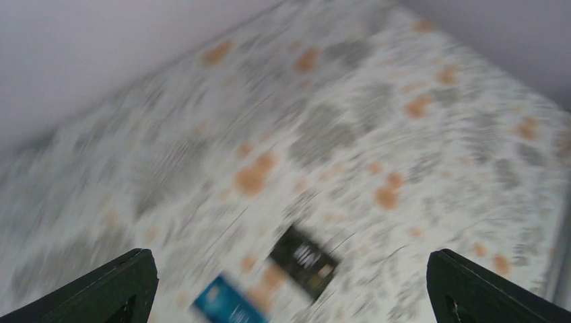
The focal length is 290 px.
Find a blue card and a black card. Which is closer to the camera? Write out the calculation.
Blue card: pixel (223, 304), depth ≈ 35.7 cm
Black card: pixel (298, 255), depth ≈ 40.2 cm
Compare the depths: 35.7 < 40.2
Closer to the camera: blue card
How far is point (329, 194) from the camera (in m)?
0.457
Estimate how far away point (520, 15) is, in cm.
67.4
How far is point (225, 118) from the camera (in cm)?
49.1
